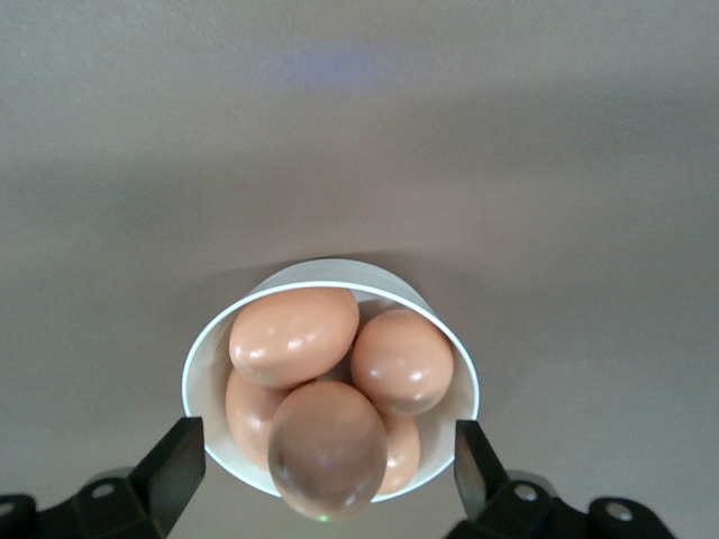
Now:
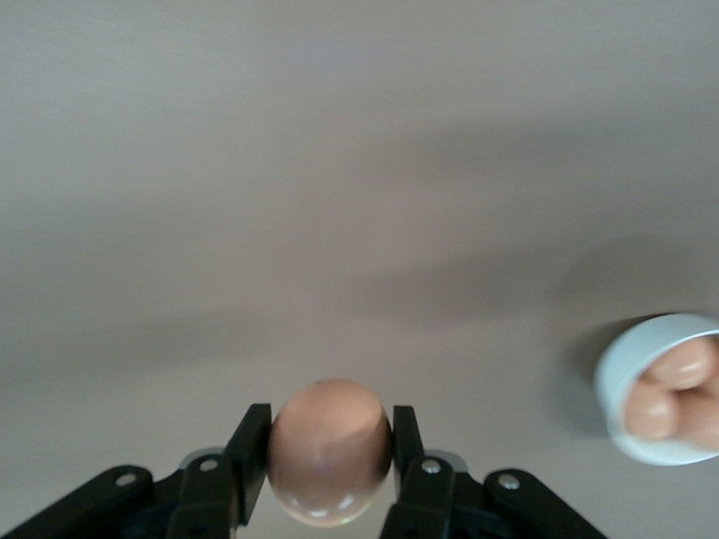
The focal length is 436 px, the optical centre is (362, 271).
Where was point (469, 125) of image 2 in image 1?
out of view
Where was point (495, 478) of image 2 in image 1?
on the gripper
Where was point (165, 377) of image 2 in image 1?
out of view
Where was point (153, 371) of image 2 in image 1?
out of view
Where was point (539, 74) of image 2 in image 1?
out of view
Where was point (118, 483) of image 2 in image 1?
on the gripper
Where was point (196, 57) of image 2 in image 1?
out of view
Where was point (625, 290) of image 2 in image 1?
[229, 219]
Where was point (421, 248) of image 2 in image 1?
out of view
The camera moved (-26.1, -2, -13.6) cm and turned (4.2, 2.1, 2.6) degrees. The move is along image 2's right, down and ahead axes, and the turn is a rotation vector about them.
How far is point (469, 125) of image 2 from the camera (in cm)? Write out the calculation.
In image 1: out of view, so can't triangulate
Estimated depth ≈ 27.3 cm
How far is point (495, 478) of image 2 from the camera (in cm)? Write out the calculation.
In image 1: it moves with the camera, so can't triangulate
Estimated depth ≈ 10.8 cm
